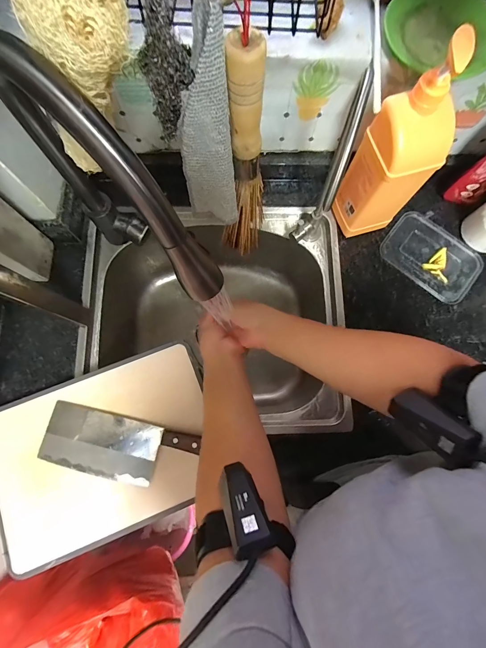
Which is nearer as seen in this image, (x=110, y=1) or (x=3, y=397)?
(x=110, y=1)

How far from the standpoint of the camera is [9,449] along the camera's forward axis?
44.7 centimetres

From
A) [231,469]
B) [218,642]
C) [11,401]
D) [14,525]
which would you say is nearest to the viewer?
[218,642]

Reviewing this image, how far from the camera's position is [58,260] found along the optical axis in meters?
0.545

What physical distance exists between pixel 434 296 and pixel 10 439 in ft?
2.390

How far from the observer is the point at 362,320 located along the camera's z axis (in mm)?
537

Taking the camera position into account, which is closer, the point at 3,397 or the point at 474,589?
the point at 474,589

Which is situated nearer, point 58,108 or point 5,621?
point 58,108

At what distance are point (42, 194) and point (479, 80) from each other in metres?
0.651

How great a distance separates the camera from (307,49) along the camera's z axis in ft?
1.274

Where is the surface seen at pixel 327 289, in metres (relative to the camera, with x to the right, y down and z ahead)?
(0.156, -0.063, 0.558)

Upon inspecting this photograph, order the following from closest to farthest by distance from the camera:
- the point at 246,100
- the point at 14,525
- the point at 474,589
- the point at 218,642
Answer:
the point at 474,589
the point at 218,642
the point at 246,100
the point at 14,525

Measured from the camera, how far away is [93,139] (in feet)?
0.702

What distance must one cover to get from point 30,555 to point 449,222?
2.965 ft

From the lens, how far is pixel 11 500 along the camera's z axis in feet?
1.415

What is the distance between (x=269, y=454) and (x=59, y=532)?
329mm

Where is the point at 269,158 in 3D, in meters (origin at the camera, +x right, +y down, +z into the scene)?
(0.049, -0.298, 0.551)

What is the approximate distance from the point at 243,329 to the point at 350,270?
24.5 cm

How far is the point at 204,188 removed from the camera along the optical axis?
1.017 ft

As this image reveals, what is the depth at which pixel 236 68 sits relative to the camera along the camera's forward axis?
215mm

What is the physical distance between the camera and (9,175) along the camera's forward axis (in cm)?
40.2

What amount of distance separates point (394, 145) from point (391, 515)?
40.4 cm

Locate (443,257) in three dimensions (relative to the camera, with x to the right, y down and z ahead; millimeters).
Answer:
(364, -120, 552)
